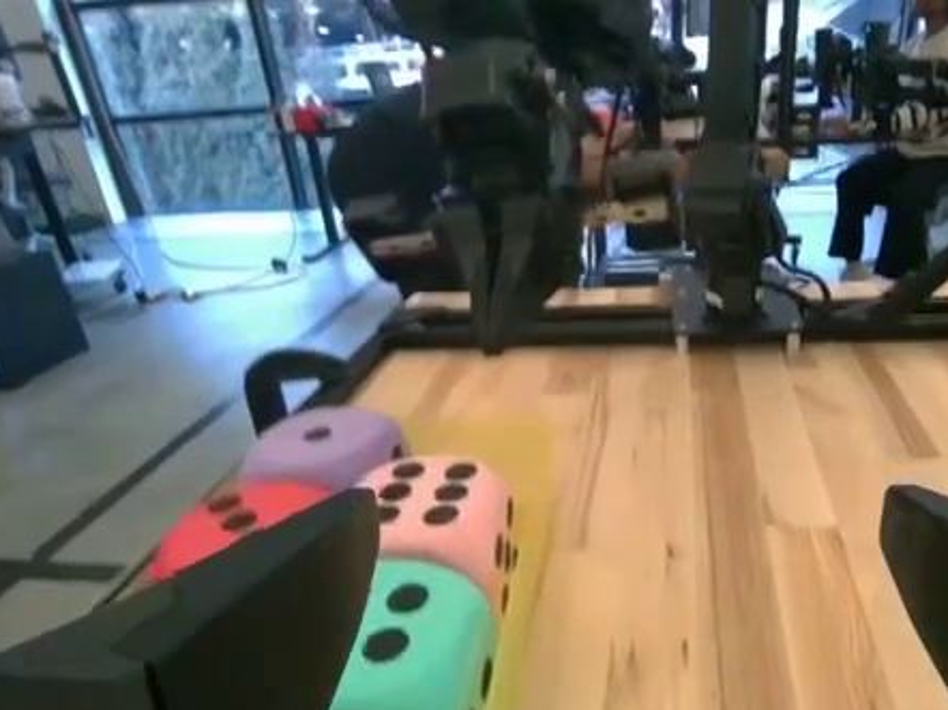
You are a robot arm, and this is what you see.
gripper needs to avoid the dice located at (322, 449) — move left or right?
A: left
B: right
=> B
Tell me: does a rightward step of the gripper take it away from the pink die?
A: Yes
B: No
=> A
